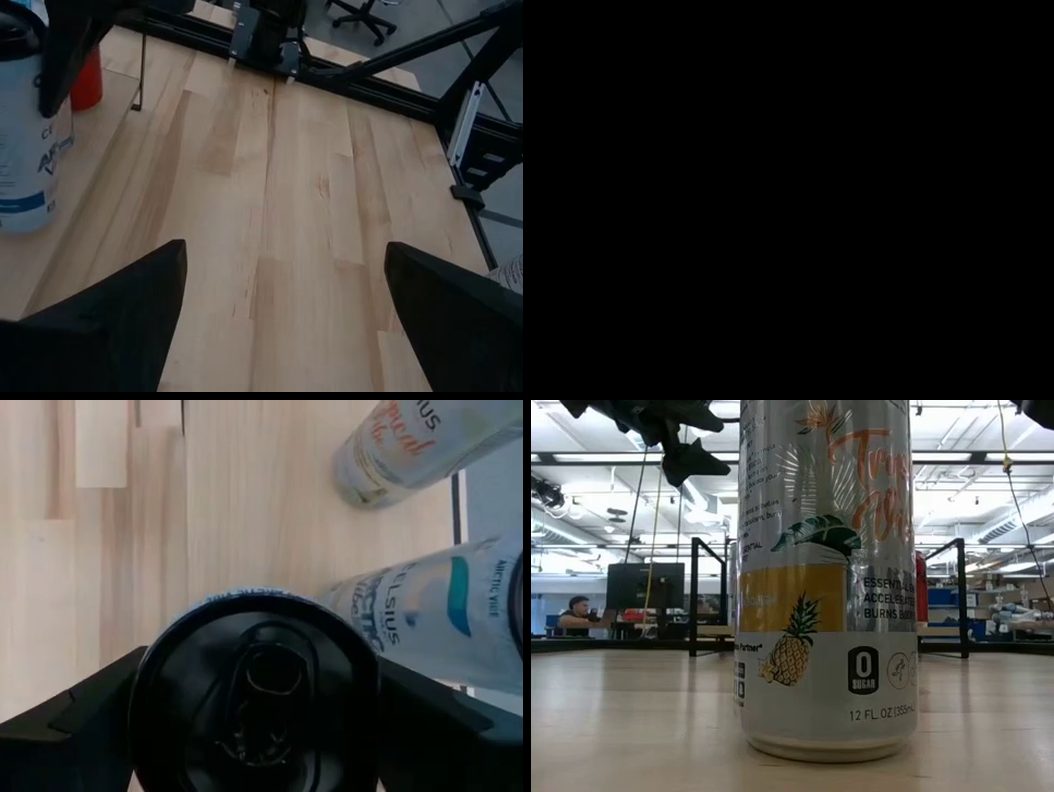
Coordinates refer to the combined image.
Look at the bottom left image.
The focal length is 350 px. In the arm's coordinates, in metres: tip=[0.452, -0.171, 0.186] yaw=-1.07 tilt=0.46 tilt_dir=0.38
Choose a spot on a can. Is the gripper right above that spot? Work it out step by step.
Can: at (253, 688)
Where the gripper would land: (253, 658)
Offset right in the picture ≈ -0.004 m
Offset up in the picture ≈ -0.005 m
Picture right, in the arm's axes = (cos(yaw), sin(yaw)) = (cos(-1.07), sin(-1.07)) = (0.480, -0.877)
Picture up, in the arm's axes = (-sin(yaw), cos(yaw)) = (0.877, 0.480)
Move = offset right · picture right + offset up · picture up = -0.004 · (0.480, -0.877) + (-0.005) · (0.877, 0.480) = (-0.006, 0.001) m
Goal = tip + move = (0.452, -0.171) + (-0.006, 0.001) = (0.446, -0.170) m
Distance to move = √((-0.006)² + 0.001²) = 0.006 m
Lined up (within 0.02 m)? 0.006 < 0.02, so yes
